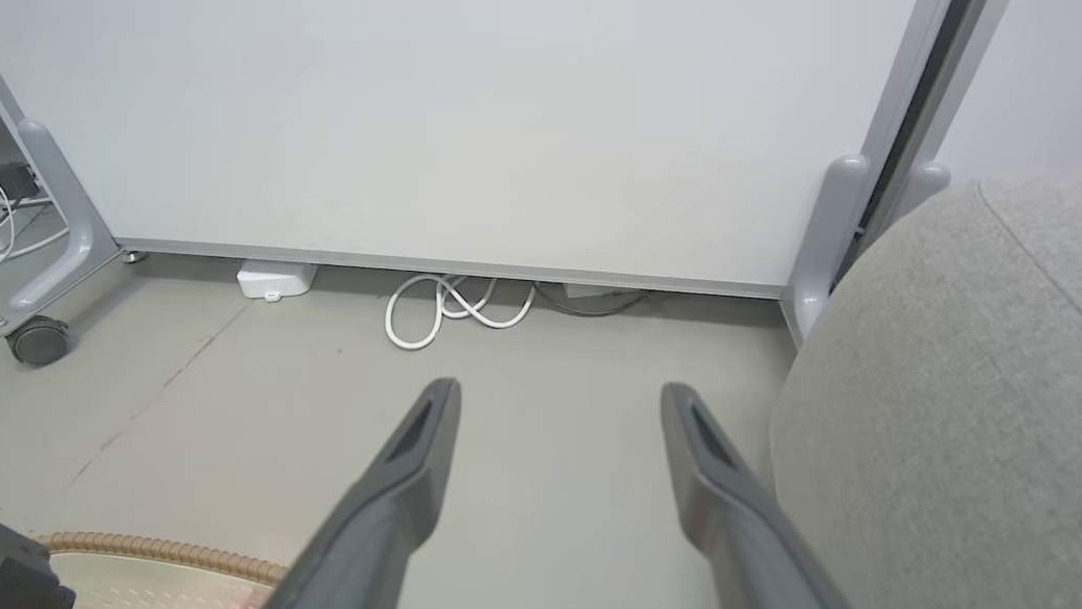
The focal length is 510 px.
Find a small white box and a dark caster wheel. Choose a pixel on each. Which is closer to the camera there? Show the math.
Small white box: at (275, 277), depth ≈ 71.7 cm
Dark caster wheel: at (36, 340), depth ≈ 61.3 cm
Compare the depths: 61.3 < 71.7
Answer: dark caster wheel
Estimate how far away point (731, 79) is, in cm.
47.1
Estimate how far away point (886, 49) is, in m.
0.436
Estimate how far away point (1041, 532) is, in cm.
14.7
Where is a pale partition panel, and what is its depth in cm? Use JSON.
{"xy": [442, 124], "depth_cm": 53.7}
